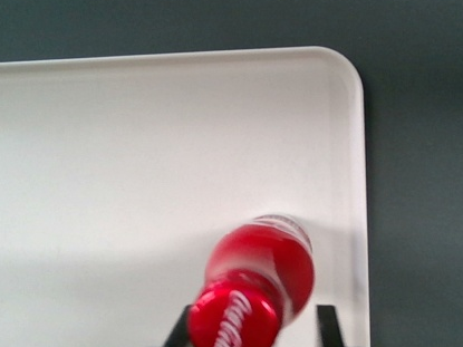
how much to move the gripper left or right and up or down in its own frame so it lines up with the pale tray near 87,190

Left: 13.5 cm and up: 2.5 cm.

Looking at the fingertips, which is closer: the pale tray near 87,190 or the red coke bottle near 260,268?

The red coke bottle.

